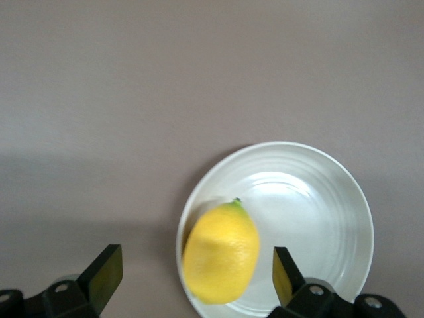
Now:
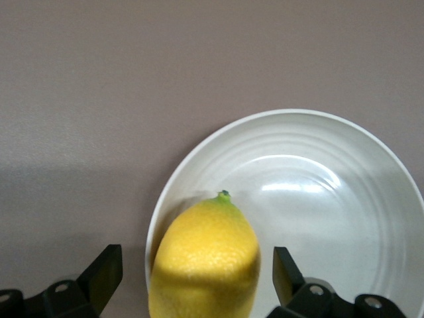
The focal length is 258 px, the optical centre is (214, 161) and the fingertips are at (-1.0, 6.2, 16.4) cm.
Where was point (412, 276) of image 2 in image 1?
[359, 259]
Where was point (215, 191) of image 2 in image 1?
[228, 197]
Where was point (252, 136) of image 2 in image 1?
[253, 158]
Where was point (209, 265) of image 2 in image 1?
[227, 247]
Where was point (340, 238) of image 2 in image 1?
[312, 232]
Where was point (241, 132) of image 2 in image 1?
[246, 155]
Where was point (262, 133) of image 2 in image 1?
[260, 156]
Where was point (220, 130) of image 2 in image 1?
[233, 155]
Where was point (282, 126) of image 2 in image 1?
[275, 152]
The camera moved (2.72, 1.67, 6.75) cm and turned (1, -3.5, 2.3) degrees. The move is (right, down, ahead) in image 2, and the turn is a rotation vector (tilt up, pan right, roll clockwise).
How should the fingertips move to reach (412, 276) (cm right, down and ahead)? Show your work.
Same point in image 1: (359, 259)
Lens distortion: small
Without the rotation = (359, 259) rotated by (-1, 3.5, -2.3) degrees = (386, 262)
Shift in x = 386 - 412 = -26 px
Pixels from centre = 386 - 214 = 172 px
Depth = (focal length * move right - pixels from centre * move ahead) / shift = (258 * 2.72 - 172 * 6.75) / (-26) = (701.76 - 1161) / (-26) = -459.24 / (-26) = 17.7 cm
Right of the camera ~ 13.8 cm
Down from the camera ~ 7.9 cm
From the fingertips = (right, down, depth) - fingertips = (13.8, 7.9, 17.7) - (-1.0, 6.2, 16.4) = (14.8, 1.7, 1.3) cm
Between the fingers? no
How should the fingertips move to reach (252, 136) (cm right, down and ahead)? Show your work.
Same point in image 1: (253, 158)
Lens distortion: small
Without the rotation = (253, 158) rotated by (-1, 3.5, -2.3) degrees = (269, 161)
Shift in y = 161 - 136 = 25 px
Pixels from centre = 161 - 161 = 0 px
Depth = (focal length * move down - pixels from centre * move ahead) / shift = (258 * 1.67 - 0 * 6.75) / 25 = (430.86 - 0) / 25 = 430.86 / 25 = 17.2 cm
Right of the camera = (x - centre x) * depth / focal length = (252 - 214) * 17.2 / 258 = 2.5 cm
Down from the camera = (y - centre y) * depth / focal length = (136 - 161) * 17.2 / 258 = -1.7 cm
From the fingertips = (right, down, depth) - fingertips = (2.5, -1.7, 17.2) - (-1.0, 6.2, 16.4) = (3.5, -7.9, 0.8) cm
Between the fingers? no
